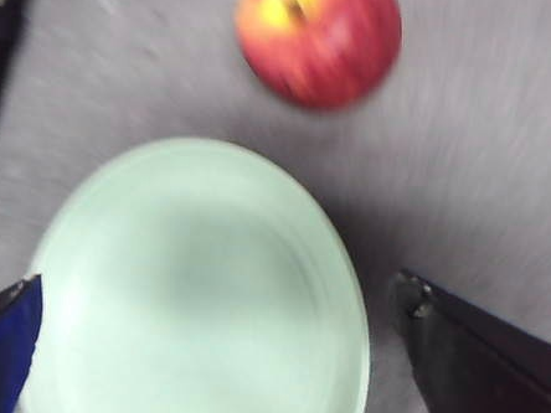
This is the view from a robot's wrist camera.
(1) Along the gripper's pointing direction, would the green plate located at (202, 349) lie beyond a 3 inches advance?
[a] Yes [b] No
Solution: a
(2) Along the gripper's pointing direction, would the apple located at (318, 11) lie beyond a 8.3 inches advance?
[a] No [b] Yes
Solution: a
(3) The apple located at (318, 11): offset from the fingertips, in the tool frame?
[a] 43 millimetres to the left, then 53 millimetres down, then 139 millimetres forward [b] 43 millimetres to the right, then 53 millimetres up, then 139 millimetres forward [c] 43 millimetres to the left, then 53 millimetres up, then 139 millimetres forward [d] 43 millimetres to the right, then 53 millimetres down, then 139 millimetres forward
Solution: b
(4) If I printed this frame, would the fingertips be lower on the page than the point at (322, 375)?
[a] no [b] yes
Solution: a
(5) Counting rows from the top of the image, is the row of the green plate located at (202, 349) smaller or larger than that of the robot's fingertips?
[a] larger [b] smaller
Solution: a
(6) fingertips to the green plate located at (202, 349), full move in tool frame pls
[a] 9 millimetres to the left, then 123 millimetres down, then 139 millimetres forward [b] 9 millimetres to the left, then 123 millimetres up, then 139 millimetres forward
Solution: a
